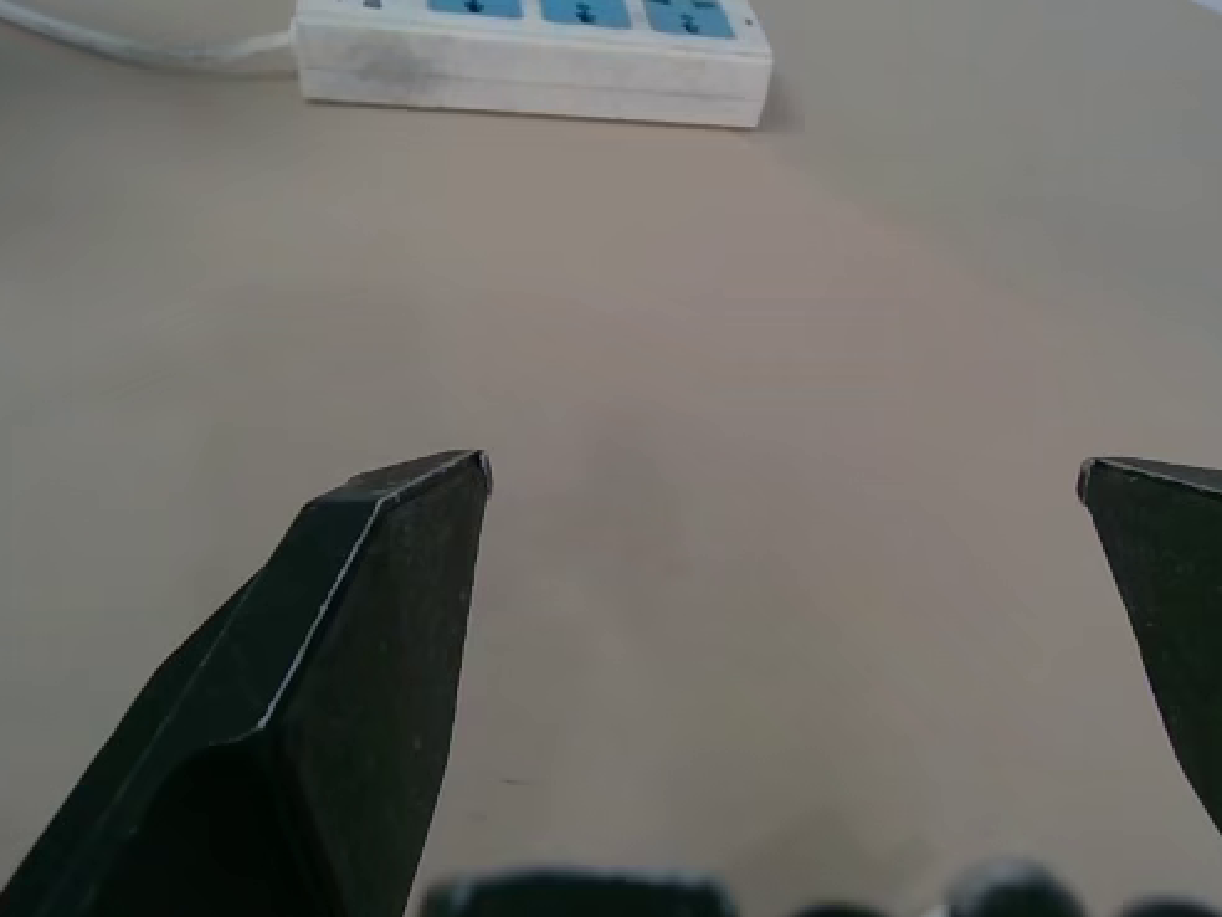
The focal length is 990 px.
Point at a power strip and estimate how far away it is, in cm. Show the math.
Location: (391, 28)
Opposite edges: (294, 22), (771, 59)
Apparent span = sqrt((771 - 294)^2 + (59 - 22)^2) = 478 px
Actual span ≈ 17.2 cm
Depth = focal length * actual span / apparent span = 990 * 17.2 / 478 = 35.6 cm
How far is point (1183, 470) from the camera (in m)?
0.091
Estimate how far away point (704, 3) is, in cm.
40.0
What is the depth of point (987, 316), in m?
0.357
